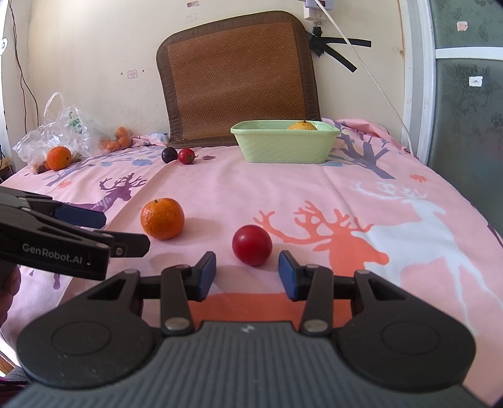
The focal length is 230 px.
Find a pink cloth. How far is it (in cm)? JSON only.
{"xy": [373, 208], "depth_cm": 21.5}
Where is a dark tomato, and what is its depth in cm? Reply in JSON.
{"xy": [252, 244], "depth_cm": 15.4}
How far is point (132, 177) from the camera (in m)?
0.336
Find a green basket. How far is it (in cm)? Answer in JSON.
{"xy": [262, 141], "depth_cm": 33.8}
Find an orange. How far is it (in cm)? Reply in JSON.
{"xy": [161, 217], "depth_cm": 18.2}
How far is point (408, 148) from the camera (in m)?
0.500
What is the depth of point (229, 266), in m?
0.165
